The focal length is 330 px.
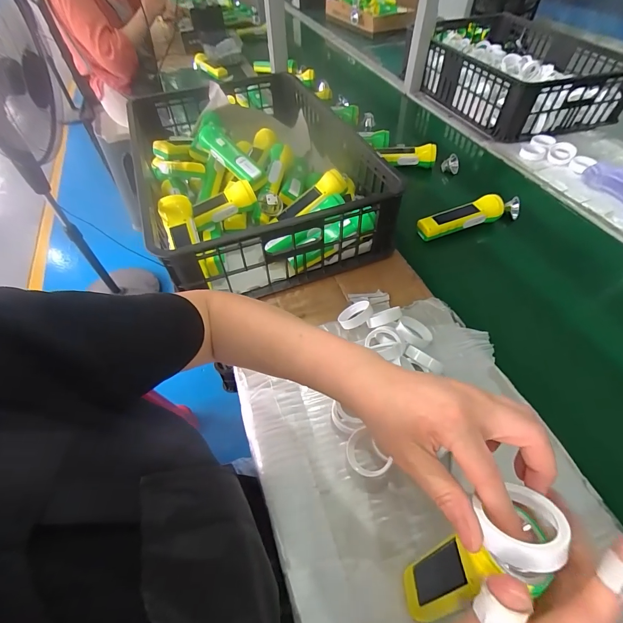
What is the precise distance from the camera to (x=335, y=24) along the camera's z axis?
1.695 meters

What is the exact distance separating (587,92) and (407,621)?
1148mm

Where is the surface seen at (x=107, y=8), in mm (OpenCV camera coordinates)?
(-771, -1147, 1267)

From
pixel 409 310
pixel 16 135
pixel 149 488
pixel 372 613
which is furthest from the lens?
pixel 16 135

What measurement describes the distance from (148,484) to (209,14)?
172.4 cm

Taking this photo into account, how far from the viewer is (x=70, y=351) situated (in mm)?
213

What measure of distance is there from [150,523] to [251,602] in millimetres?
90

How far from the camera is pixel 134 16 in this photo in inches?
50.45

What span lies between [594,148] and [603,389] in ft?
2.088

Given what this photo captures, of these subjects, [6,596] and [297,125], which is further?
[297,125]

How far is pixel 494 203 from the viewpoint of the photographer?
64.8 cm

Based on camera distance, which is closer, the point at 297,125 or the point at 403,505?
the point at 403,505

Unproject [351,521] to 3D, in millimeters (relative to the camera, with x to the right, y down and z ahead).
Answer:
(42, 223, 356)

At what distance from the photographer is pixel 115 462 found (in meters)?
0.214

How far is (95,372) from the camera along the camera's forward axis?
0.227 metres

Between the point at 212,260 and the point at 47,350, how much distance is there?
357 millimetres

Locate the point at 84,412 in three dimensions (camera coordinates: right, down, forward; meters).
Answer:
(-0.149, 0.066, 0.219)

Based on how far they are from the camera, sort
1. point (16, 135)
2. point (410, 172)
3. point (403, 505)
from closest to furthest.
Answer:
point (403, 505)
point (410, 172)
point (16, 135)

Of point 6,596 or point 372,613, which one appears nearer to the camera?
point 6,596

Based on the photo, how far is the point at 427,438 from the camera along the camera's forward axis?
23.0 cm

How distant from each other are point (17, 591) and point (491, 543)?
24.2cm

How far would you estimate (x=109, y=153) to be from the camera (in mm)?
1609

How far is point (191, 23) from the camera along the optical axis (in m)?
1.330
